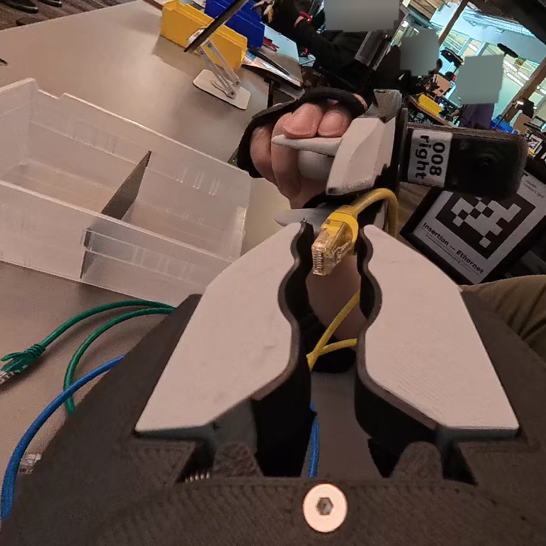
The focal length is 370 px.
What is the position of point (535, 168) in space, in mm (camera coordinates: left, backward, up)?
(-515, -627, 205)

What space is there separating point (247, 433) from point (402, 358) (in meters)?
0.03

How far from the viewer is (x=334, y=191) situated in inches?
5.70

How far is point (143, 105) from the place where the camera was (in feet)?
2.86

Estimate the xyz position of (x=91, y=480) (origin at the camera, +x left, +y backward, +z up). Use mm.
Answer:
(27, -64, -32)

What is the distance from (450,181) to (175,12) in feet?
4.61

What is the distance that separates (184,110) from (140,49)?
1.191 ft

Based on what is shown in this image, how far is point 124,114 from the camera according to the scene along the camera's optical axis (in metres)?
0.80

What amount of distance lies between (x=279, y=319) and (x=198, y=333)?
1.8cm

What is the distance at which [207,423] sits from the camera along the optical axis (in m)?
0.07

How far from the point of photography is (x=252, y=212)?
26.61 inches

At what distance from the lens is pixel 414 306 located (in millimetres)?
85

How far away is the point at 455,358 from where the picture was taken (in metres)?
0.07

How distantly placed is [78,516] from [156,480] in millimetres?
10

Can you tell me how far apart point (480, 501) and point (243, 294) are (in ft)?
0.22

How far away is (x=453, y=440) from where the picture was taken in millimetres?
59

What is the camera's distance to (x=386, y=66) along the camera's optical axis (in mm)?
1989

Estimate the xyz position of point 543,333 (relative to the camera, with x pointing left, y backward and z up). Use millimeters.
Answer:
(-299, -360, -67)
